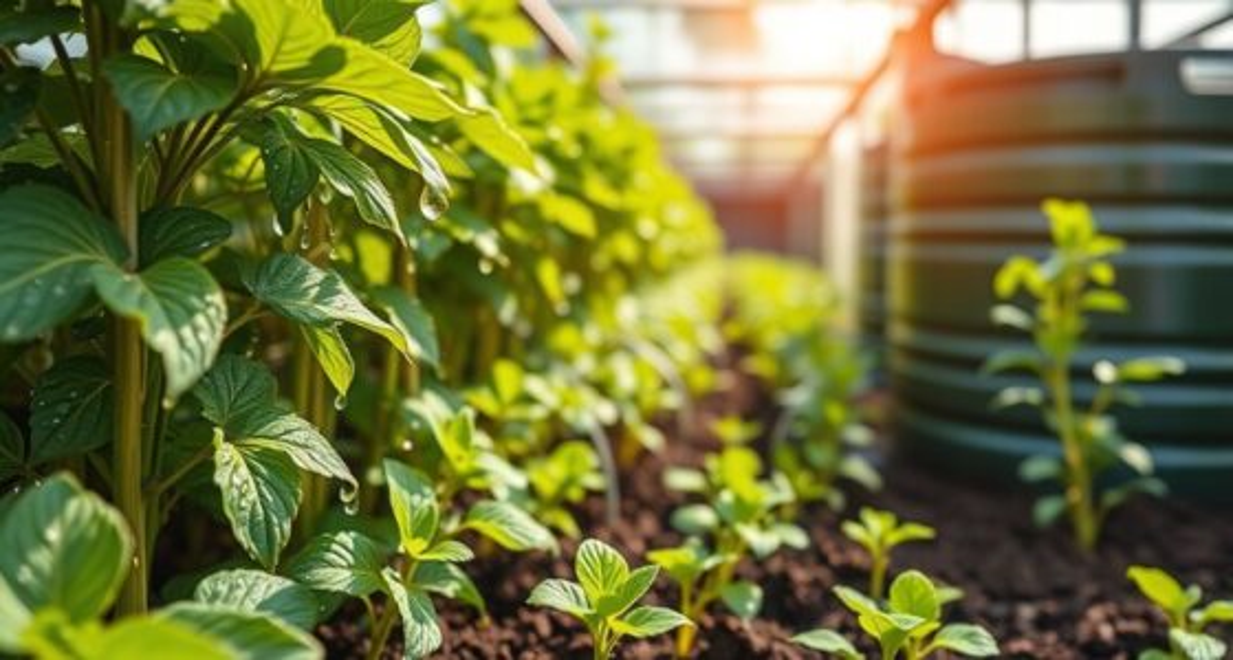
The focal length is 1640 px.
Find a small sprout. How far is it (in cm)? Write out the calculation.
Position in the image: (1053, 368)
Edge pixels: (1053, 201), (1093, 544)
Size in pixels = √((1093 - 1053)² + (544 - 201)²) = 345 px
Physical size ≈ 30.2 cm
Distance = focal length · physical size / size in pixels = 1640 · 30.2 / 345 = 143.6 cm
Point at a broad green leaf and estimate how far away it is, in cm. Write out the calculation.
Position in the image: (315, 298)
Edge pixels: (258, 271), (406, 339)
Size in pixels = √((406 - 258)² + (339 - 271)²) = 163 px
Physical size ≈ 10.1 cm
Distance = focal length · physical size / size in pixels = 1640 · 10.1 / 163 = 101.6 cm
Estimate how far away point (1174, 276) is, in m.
1.507
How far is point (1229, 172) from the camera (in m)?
1.491
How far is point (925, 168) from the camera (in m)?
1.645
